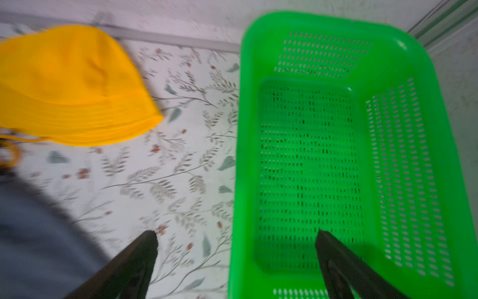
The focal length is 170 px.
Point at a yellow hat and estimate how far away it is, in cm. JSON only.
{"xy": [75, 98], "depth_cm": 26.0}
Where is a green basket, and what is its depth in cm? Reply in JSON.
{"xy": [349, 163], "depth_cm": 28.9}
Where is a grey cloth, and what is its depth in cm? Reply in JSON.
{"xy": [48, 260], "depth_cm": 22.7}
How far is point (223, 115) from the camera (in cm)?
29.4
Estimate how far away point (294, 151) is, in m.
0.287
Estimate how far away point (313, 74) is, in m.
0.303
